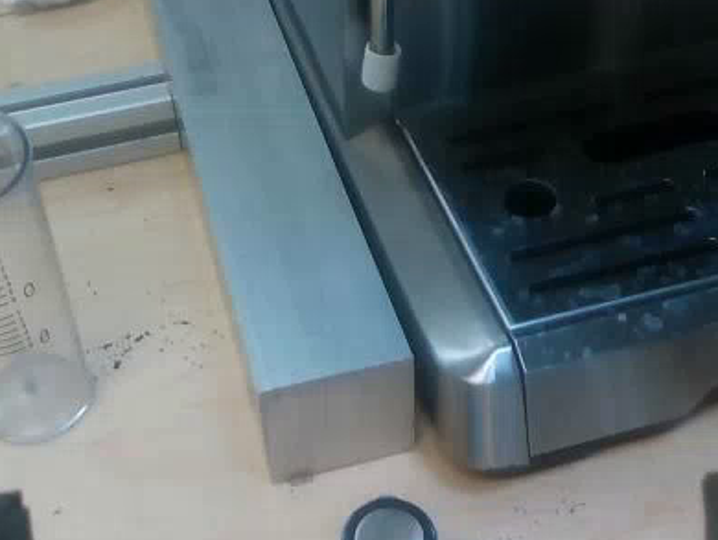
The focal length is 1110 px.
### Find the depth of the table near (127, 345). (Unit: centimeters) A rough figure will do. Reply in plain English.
The table near (127, 345) is at a depth of 43 cm.

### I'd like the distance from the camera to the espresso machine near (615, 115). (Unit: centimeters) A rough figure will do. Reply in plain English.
The distance from the camera to the espresso machine near (615, 115) is 42 cm.

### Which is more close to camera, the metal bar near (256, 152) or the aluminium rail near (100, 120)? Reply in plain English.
Of the metal bar near (256, 152) and the aluminium rail near (100, 120), the shallower in depth is the metal bar.

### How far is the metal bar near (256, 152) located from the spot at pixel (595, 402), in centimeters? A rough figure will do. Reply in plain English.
The 3D distance between the metal bar near (256, 152) and the spot at pixel (595, 402) comes to 15 cm.

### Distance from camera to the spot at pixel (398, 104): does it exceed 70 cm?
nope

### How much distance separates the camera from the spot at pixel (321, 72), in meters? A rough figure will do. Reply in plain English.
Along the camera's viewing axis, the spot at pixel (321, 72) is 0.45 m out.

